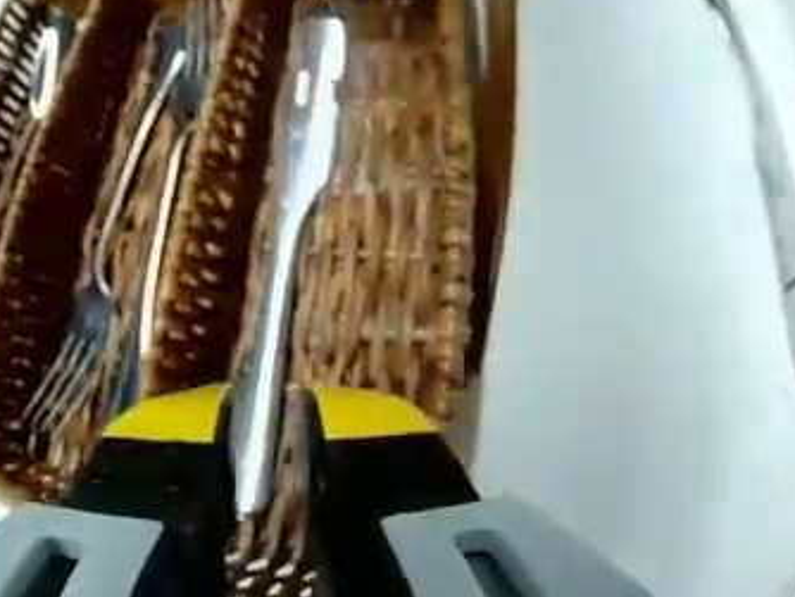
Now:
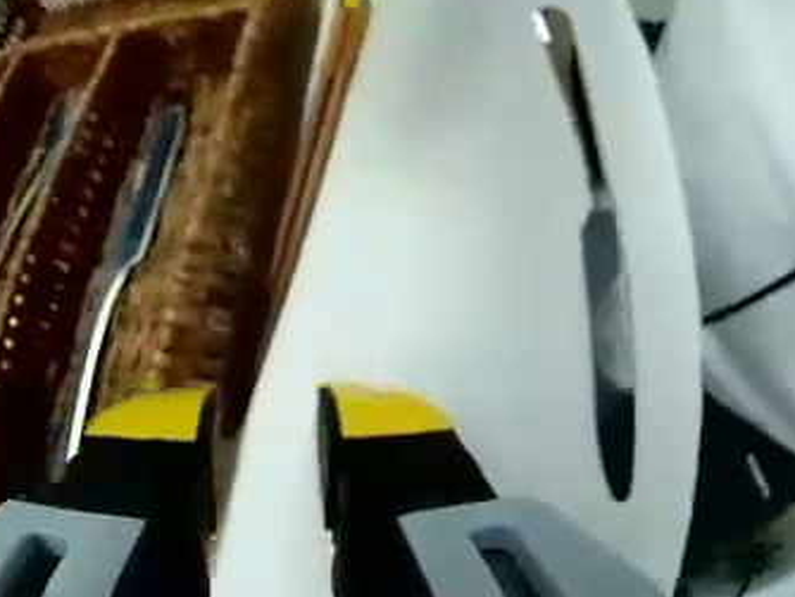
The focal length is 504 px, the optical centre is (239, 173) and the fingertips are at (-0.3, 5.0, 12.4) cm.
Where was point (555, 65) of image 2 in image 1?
out of view
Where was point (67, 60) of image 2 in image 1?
out of view
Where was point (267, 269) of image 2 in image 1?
[485, 188]
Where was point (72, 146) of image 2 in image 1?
[200, 62]
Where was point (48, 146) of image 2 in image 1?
[159, 69]
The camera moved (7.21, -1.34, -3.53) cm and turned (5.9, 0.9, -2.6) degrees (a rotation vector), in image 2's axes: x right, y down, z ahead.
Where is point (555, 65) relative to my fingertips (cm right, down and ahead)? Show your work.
In image 1: out of view, so can't triangulate
Depth ≈ 20.0 cm
Right of the camera ≈ 14.9 cm
Down from the camera ≈ -5.1 cm
Offset = (right, down, depth) - fingertips = (14.9, -5.1, 20.0) - (-0.3, 5.0, 12.4) = (15.2, -10.1, 7.6) cm
Between the fingers? no
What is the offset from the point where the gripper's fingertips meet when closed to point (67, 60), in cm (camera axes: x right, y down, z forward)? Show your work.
In image 1: out of view, so can't triangulate
Depth ≈ 28.7 cm
Right of the camera ≈ -10.4 cm
Down from the camera ≈ -6.8 cm
Offset = (right, down, depth) - fingertips = (-10.4, -6.8, 28.7) - (-0.3, 5.0, 12.4) = (-10.1, -11.8, 16.3) cm
Between the fingers? no
